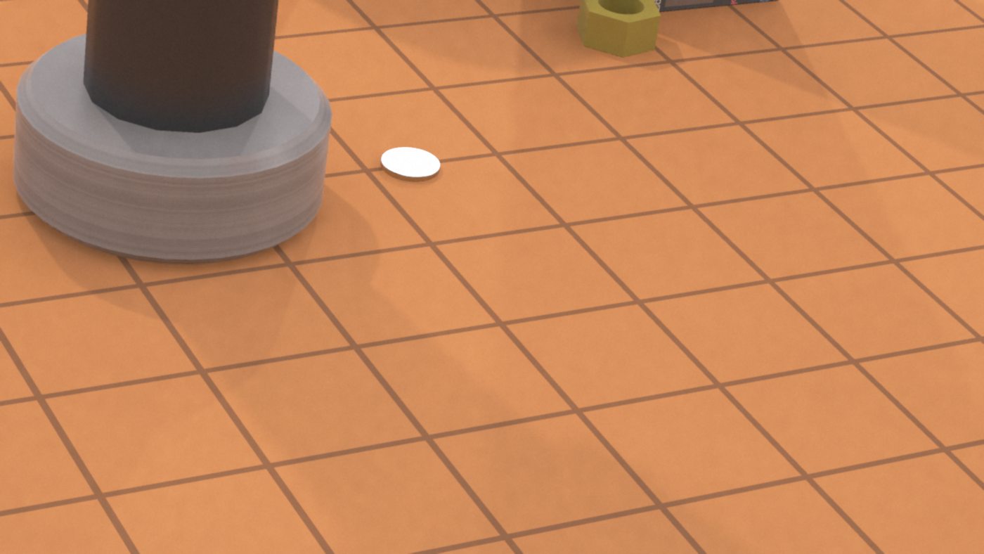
The coin at column 410, row 164 and the surface at column 482, row 4 are 13.2 cm apart.
From the lens, the nut at column 618, row 26 is about 94.3 cm away.
Of the coin at column 410, row 164 and the surface at column 205, row 432, the more distant from the viewpoint is the coin at column 410, row 164.
From the viewpoint of this photo, the surface at column 329, row 66 is 91.3 cm away.
The surface at column 397, row 502 sits 70.3 cm from the camera.
Measured from the camera, the surface at column 290, row 49 is 92.0 cm away.
The z-distance from the camera to the surface at column 482, row 4 is 97.1 cm.
